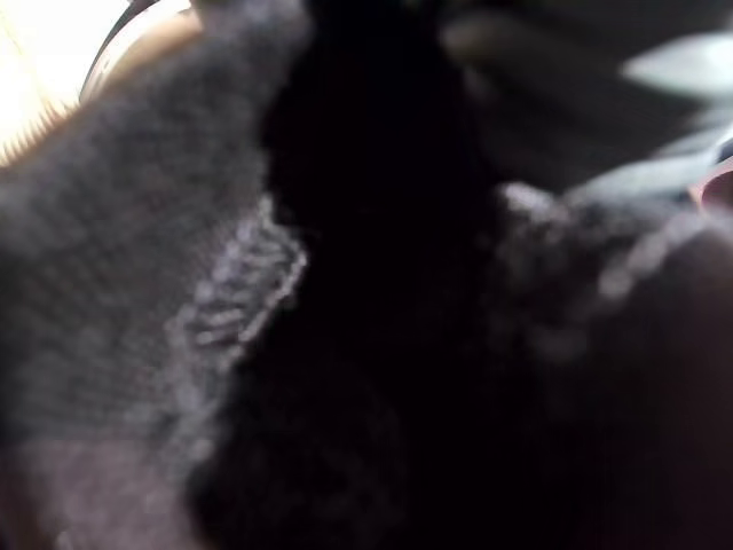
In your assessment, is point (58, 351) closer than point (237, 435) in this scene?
Yes

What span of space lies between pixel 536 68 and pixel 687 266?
0.144 ft

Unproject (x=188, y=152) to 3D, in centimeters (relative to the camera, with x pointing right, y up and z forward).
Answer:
(-3.3, 2.5, 6.5)

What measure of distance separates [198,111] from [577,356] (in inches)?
3.27

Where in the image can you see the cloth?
(368,287)

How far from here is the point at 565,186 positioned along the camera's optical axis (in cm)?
7.8

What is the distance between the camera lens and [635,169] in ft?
0.24

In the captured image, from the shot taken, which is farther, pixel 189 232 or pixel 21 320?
pixel 189 232

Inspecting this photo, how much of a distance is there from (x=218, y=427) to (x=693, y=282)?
0.10 meters

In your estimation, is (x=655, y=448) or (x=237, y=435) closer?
(x=655, y=448)

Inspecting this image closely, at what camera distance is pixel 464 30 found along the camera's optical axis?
0.06 m

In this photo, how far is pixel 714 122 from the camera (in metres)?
0.06

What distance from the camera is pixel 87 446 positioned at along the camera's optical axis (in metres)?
0.06

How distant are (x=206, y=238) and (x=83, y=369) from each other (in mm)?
32

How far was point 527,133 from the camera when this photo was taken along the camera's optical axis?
0.07 meters

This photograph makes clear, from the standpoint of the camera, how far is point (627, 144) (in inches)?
2.75

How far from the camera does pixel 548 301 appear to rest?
2.97 inches

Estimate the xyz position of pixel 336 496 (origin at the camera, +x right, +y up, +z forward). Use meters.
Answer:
(-0.008, -0.043, 0.076)
